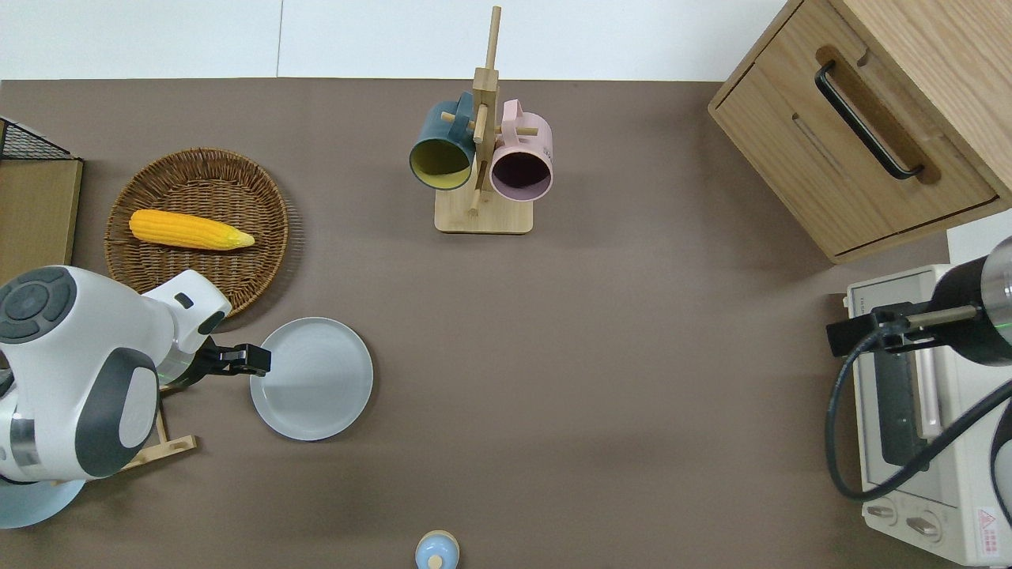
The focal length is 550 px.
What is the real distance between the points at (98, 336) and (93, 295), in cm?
3.4
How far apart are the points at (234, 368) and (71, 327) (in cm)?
27.2
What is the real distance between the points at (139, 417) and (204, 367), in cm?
15.4
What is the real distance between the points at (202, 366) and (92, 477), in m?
0.19
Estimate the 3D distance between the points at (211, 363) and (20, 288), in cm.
23.2
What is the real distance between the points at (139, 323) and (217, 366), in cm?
18.3
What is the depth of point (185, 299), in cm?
58.4
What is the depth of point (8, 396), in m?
0.44
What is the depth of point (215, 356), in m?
0.65
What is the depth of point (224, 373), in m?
0.69
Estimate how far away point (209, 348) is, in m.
0.64
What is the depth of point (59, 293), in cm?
43.5
